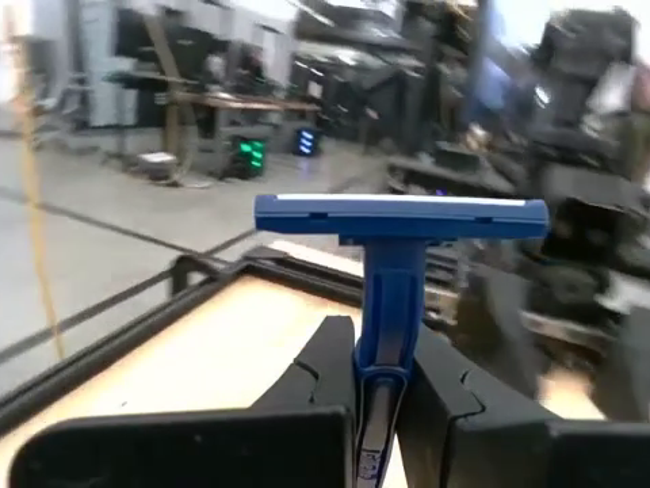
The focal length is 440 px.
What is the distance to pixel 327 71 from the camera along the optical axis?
17.228 feet

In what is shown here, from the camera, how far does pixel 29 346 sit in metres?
1.716

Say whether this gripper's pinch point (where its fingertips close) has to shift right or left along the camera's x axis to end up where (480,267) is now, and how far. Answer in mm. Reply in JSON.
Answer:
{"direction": "right", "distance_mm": 73}

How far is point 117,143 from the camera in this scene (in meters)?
4.562

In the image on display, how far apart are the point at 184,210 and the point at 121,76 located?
1.578 metres

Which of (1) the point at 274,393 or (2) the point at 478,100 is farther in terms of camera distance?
(2) the point at 478,100

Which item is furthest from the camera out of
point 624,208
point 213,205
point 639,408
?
point 213,205

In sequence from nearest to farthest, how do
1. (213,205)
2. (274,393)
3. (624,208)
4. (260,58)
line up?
(274,393) → (624,208) → (213,205) → (260,58)

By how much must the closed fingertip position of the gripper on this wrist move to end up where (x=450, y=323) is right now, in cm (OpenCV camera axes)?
(6.3, 2.7, 14.9)

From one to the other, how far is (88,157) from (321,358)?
5.173 m

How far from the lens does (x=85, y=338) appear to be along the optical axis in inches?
71.78

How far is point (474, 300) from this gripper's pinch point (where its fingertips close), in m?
0.148

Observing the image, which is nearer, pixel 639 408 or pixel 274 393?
pixel 274 393

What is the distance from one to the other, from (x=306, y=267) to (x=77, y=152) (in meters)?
4.874

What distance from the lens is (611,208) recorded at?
234mm

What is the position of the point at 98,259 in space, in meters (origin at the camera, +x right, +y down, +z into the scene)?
(-1.289, 0.089, 2.502)

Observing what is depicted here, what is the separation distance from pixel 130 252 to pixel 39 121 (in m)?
2.826

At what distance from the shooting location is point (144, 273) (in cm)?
245.1

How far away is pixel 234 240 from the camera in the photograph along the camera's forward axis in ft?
10.300

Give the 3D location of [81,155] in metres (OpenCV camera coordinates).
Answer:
(-2.544, -0.929, 4.613)

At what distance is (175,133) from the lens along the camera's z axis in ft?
14.431

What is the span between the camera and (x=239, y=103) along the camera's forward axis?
4.477 metres

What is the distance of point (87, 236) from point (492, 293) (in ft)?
9.854

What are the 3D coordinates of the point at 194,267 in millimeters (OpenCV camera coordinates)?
(-179, 33, 603)

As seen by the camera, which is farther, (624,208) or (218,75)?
(218,75)

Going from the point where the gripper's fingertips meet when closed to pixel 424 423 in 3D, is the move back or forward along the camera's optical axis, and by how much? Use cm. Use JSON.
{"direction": "back", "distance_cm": 3.9}

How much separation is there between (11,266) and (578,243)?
268.3cm
